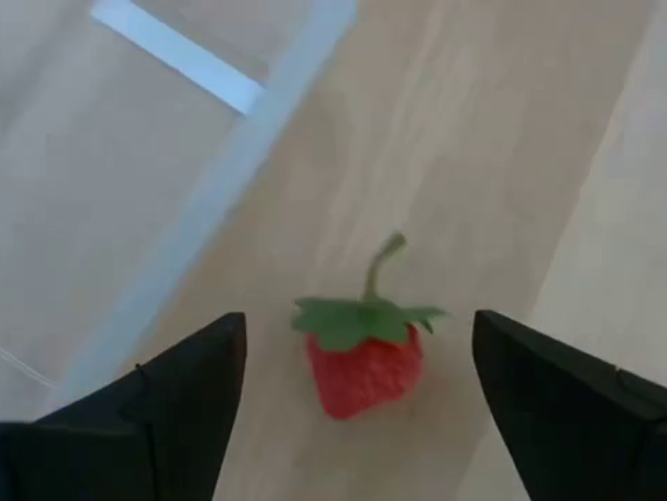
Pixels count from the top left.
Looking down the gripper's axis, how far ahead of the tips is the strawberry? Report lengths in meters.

Roughly 0.011 m.

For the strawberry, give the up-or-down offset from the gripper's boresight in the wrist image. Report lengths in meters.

Down: 0.012 m.

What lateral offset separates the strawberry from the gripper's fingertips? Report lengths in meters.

Right: 0.002 m.

